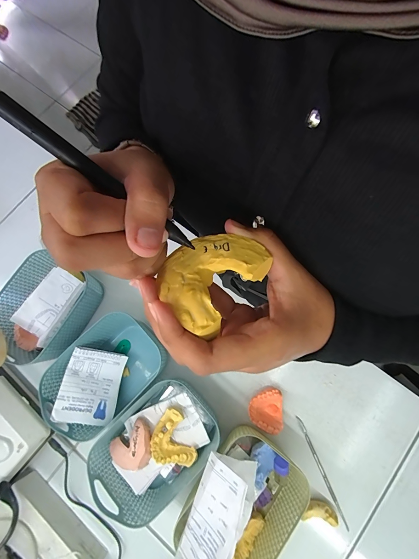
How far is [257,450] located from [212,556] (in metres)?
0.136

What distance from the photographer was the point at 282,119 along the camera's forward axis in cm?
15.4

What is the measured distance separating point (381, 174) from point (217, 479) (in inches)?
12.79

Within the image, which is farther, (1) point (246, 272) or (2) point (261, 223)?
(2) point (261, 223)

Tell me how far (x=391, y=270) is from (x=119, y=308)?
17.16 inches

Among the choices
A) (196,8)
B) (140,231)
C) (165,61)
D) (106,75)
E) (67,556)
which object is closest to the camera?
(140,231)

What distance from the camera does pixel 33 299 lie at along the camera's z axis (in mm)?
423

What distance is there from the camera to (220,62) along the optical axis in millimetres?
155

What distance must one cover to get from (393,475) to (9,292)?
0.638m

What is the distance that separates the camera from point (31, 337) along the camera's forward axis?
438 mm

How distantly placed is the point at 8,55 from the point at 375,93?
107.63 inches

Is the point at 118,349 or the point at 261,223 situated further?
the point at 118,349

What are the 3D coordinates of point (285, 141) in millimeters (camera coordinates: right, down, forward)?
(44, -79, 156)

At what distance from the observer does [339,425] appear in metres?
0.413

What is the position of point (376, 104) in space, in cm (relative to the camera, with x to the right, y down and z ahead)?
(8.1, -8.5, 13.2)

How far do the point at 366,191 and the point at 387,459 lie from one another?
0.443 m

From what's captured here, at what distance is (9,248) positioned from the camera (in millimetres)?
554

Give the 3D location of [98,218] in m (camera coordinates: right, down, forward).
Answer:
(-0.046, -0.025, 0.113)

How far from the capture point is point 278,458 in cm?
37.3

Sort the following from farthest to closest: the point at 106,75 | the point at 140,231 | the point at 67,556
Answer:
the point at 67,556 → the point at 106,75 → the point at 140,231

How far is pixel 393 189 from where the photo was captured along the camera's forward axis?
13.8cm

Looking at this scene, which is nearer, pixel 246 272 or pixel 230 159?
pixel 246 272

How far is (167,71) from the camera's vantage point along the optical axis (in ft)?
0.565
